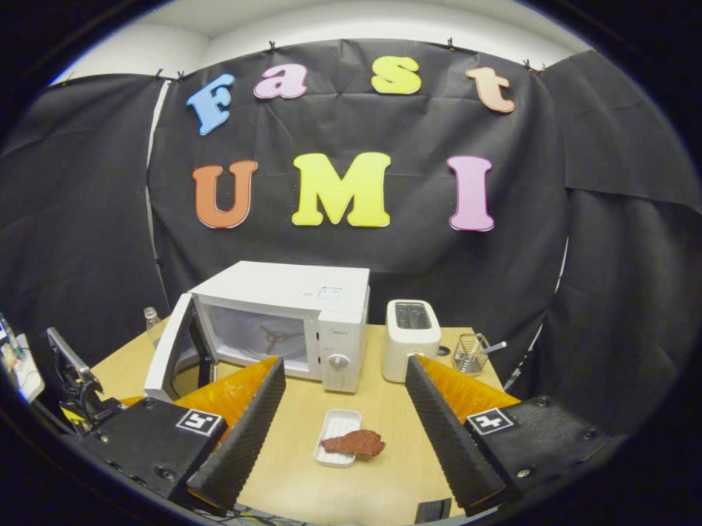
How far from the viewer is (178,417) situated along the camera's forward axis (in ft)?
0.183

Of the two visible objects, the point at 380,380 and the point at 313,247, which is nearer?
the point at 380,380

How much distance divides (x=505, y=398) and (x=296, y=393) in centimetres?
54.7

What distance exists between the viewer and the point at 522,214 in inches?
29.50

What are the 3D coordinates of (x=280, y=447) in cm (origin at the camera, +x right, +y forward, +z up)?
(-13.1, 33.1, -40.7)

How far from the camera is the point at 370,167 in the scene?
2.732 feet

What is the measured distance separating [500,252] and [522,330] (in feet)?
1.419

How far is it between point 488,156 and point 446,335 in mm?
750

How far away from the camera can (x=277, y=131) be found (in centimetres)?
82.6

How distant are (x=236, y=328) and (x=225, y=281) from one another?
0.192 m

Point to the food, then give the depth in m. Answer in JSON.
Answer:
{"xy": [354, 443], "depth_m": 0.321}

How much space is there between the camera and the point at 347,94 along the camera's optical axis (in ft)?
2.474

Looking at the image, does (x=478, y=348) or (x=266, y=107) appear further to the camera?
(x=266, y=107)

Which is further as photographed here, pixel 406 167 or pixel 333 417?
pixel 406 167

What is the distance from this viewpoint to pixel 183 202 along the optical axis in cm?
87.4

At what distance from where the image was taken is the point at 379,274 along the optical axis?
0.906m

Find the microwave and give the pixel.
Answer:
(283, 321)

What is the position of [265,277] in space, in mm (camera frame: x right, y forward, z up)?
(-223, 614, -43)

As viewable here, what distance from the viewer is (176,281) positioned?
0.976 m
